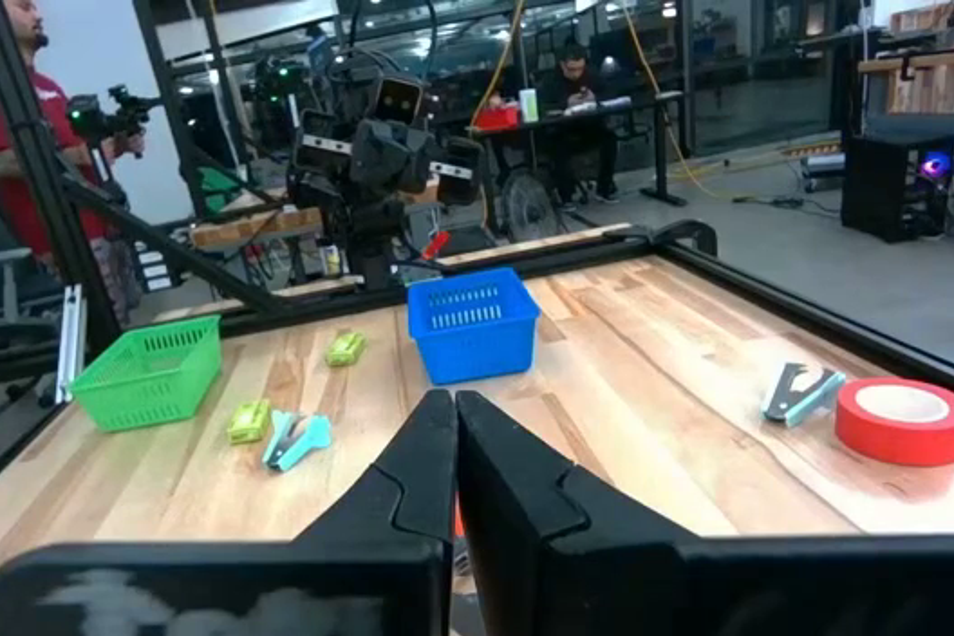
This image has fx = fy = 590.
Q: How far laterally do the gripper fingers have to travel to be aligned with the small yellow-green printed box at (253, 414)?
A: 14.8cm left.
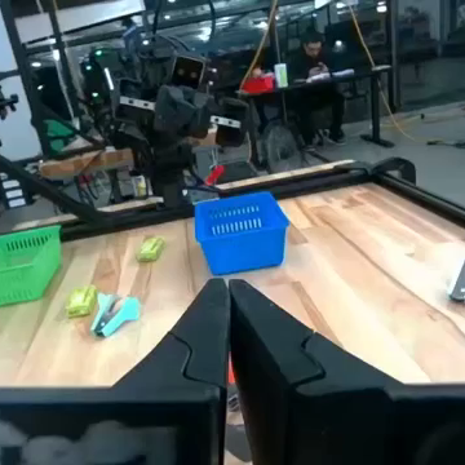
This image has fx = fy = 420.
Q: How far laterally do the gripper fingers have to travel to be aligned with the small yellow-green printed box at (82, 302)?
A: 14.7cm left.
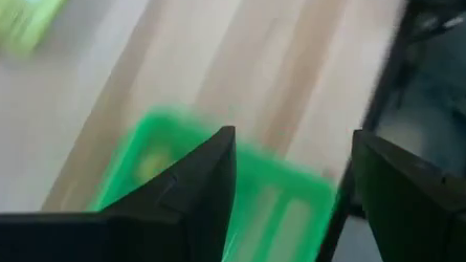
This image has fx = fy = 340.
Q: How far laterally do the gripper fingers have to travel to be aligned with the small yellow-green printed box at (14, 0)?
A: 13.5cm left.
